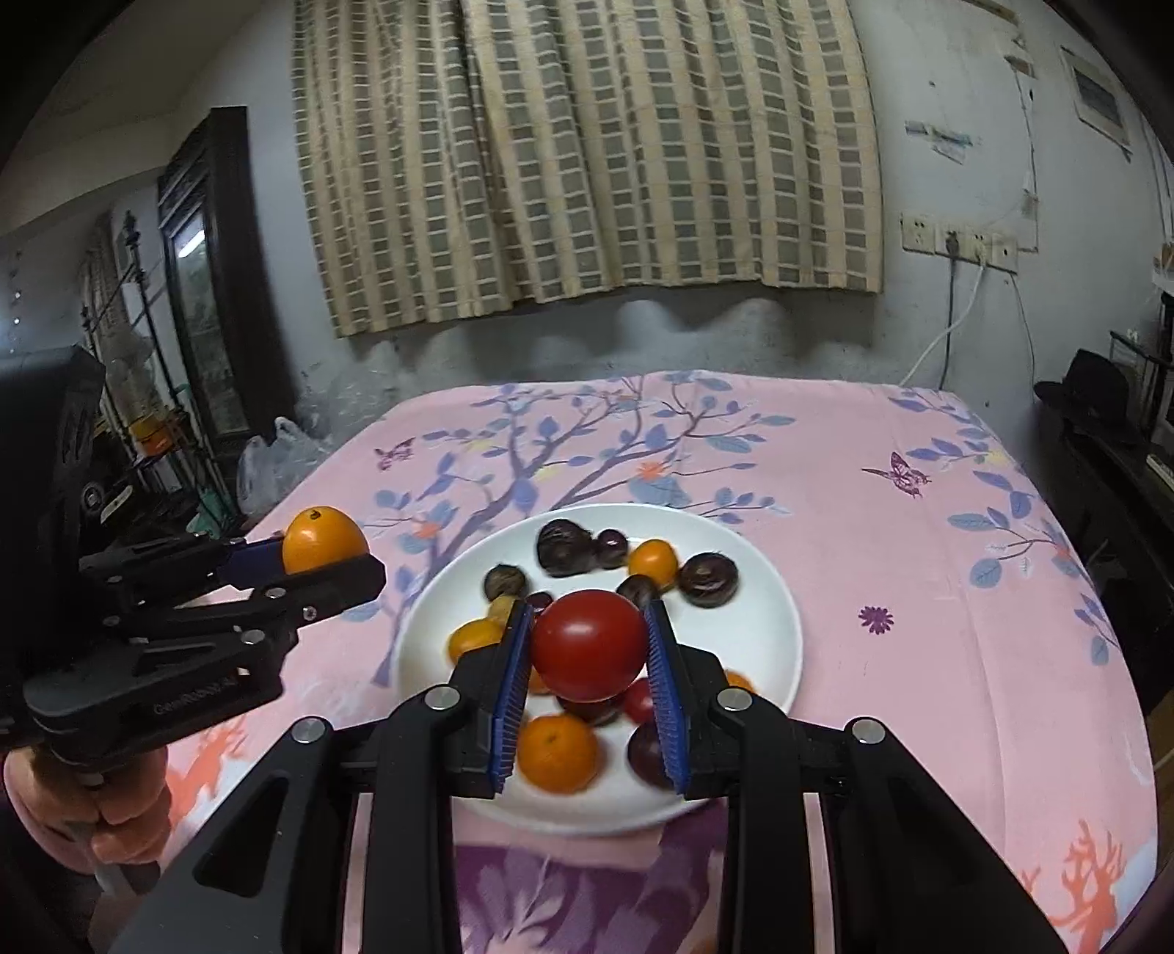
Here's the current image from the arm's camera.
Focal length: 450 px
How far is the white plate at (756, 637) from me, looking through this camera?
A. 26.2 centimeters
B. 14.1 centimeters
A.
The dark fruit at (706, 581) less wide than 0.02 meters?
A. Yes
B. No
B.
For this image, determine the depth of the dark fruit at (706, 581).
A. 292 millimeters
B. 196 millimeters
A.
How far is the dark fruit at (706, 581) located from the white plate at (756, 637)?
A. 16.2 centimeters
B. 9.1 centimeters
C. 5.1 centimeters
C.
